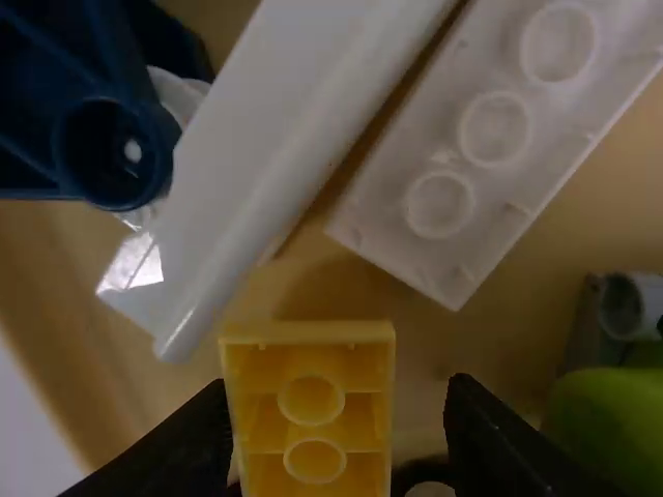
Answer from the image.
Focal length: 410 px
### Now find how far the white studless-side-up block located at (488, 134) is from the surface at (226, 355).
Approximately 6.4 centimeters.

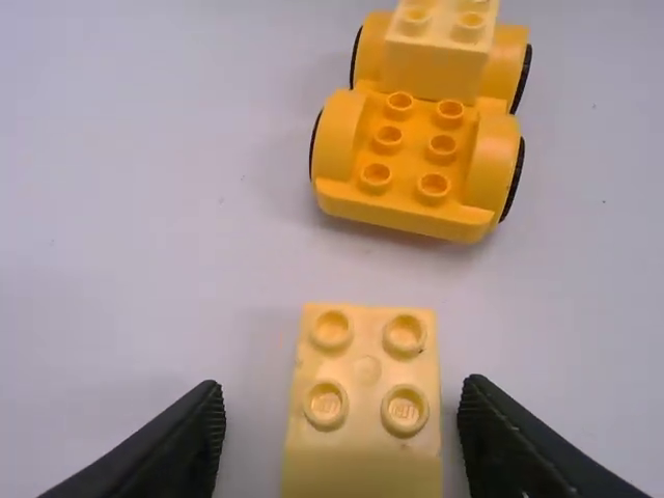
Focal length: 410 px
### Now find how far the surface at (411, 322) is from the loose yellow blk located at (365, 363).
Approximately 1.4 centimeters.

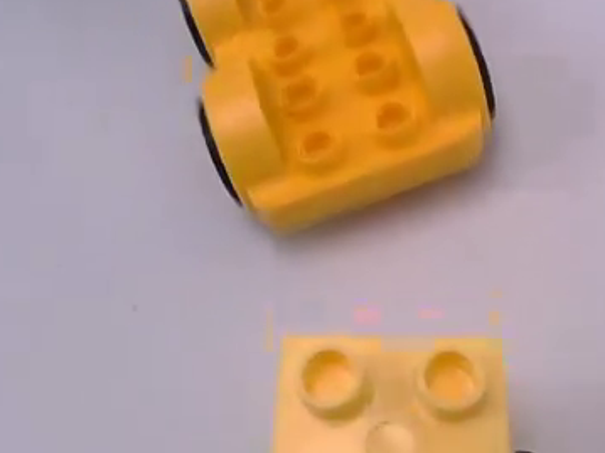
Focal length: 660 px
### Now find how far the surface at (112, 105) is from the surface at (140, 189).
Approximately 3.5 centimeters.

